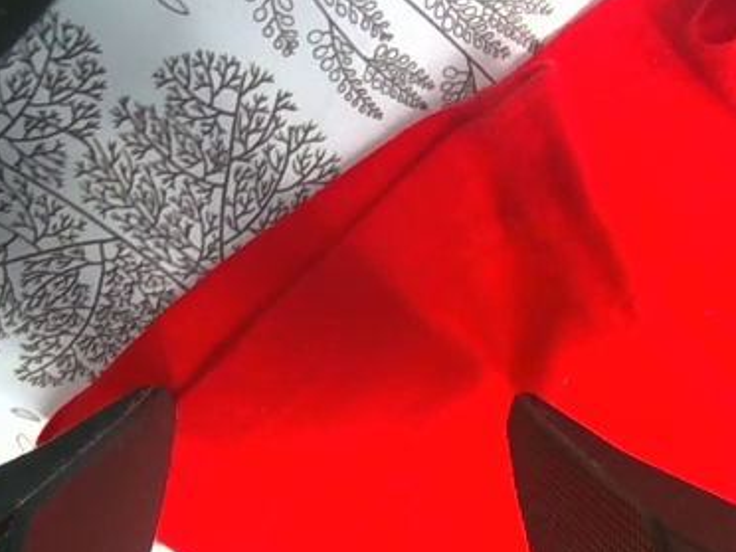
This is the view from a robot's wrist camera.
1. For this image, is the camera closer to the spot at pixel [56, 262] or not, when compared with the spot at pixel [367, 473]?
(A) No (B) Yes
B
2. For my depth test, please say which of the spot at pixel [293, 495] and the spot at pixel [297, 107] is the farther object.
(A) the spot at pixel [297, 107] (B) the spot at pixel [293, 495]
B
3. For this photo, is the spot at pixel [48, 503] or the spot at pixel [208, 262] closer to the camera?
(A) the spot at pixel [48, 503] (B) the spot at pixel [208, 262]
A
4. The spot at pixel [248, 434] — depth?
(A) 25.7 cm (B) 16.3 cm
B
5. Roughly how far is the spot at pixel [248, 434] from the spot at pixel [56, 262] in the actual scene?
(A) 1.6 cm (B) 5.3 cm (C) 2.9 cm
B
